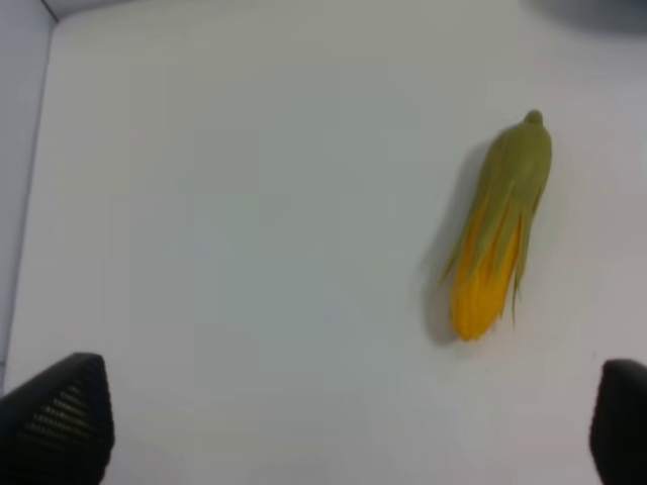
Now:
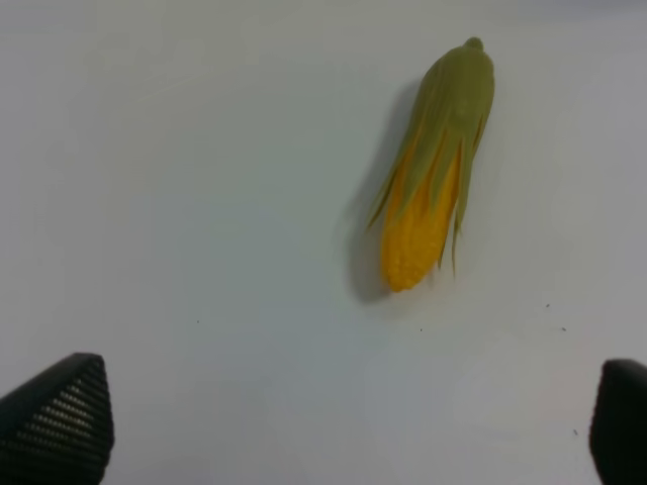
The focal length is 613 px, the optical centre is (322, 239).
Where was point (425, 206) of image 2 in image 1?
[490, 271]
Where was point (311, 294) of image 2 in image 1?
[392, 338]
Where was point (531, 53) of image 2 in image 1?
[587, 116]
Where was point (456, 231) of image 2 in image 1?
[516, 288]
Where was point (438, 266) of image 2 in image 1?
[500, 317]
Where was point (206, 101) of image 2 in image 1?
[298, 162]
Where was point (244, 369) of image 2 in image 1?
[338, 401]
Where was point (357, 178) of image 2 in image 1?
[429, 233]
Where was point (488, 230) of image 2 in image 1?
[545, 283]
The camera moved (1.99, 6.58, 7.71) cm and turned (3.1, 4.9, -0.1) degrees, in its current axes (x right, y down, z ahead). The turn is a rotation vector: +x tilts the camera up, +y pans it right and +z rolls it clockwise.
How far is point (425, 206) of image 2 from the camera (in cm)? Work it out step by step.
Same point in image 1: (490, 271)
Lens distortion: small
Corrected for the turn = (490, 271) rotated by (-3.1, -4.9, 0.1) degrees = (435, 304)
Shift in y = 304 - 206 = 98 px
Pixels from centre = 304 - 239 = 65 px
Depth = (focal length · move down - pixels from centre · move ahead) / shift = (613 · 6.58 - 65 · 7.71) / 98 = (4033.54 - 501.15) / 98 = 3532.39 / 98 = 36.0 cm
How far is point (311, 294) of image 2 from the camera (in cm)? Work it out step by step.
Same point in image 1: (392, 338)
Lens distortion: small
Corrected for the turn = (392, 338) rotated by (-3.1, -4.9, 0.1) degrees = (340, 372)
Shift in y = 372 - 294 = 78 px
Pixels from centre = 372 - 239 = 133 px
Depth = (focal length · move down - pixels from centre · move ahead) / shift = (613 · 6.58 - 133 · 7.71) / 78 = (4033.54 - 1025.43) / 78 = 3008.11 / 78 = 38.6 cm
